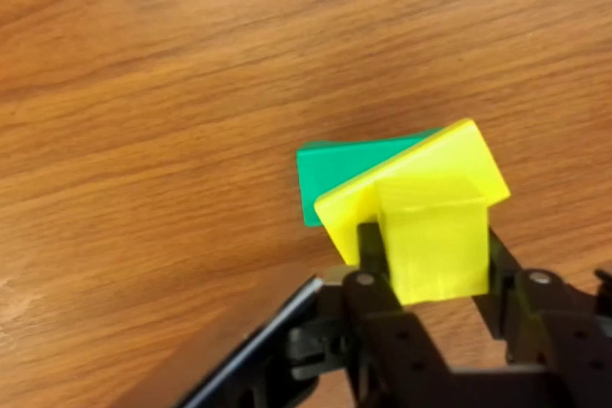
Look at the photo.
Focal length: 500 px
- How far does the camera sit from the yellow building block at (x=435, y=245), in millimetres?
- Roughly 143mm from the viewpoint.
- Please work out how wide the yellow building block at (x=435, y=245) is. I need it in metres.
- Looks like 0.030m.
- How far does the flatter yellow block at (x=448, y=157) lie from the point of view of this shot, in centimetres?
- It's roughly 16.2cm from the lens.
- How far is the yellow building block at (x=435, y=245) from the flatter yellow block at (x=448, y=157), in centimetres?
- Looks like 3.4cm.
